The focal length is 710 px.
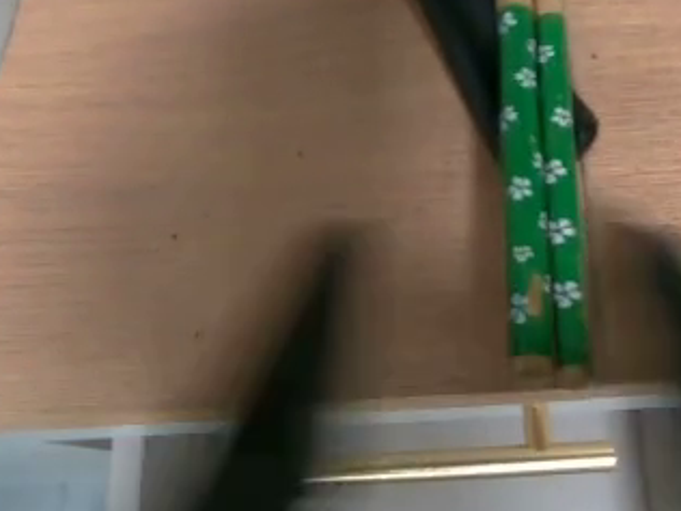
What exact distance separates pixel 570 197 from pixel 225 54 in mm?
80

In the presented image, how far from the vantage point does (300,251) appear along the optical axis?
0.451 feet

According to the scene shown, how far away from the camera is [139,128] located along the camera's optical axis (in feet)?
0.50

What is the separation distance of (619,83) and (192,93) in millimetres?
89

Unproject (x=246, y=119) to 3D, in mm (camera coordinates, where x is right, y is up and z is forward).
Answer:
(-19, 28, 150)

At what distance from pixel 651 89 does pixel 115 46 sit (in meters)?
0.12

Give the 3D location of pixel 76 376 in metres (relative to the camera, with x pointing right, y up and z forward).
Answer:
(-0.047, -0.022, 0.136)

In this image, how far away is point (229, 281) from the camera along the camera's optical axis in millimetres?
138

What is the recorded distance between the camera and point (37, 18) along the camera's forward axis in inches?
6.66

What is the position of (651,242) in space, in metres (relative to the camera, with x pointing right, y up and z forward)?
(0.058, 0.002, 0.124)

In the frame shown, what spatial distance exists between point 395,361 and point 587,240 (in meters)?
0.04

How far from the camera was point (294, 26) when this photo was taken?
0.16m

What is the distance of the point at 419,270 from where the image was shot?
0.13m

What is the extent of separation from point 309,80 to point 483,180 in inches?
1.69

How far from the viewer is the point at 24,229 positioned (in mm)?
149

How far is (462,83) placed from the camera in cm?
14.2

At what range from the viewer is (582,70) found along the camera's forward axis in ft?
0.46
